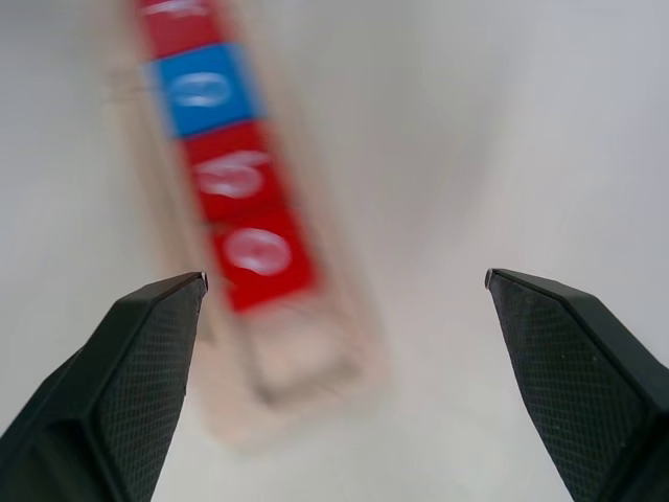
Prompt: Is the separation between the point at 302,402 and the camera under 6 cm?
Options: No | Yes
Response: No

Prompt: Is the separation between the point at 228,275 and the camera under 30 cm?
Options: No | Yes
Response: Yes

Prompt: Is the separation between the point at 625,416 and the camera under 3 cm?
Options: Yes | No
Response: No

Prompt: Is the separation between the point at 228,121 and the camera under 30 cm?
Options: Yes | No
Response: Yes

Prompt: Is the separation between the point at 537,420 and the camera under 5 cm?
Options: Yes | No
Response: No

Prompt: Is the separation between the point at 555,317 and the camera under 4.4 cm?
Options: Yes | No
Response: No

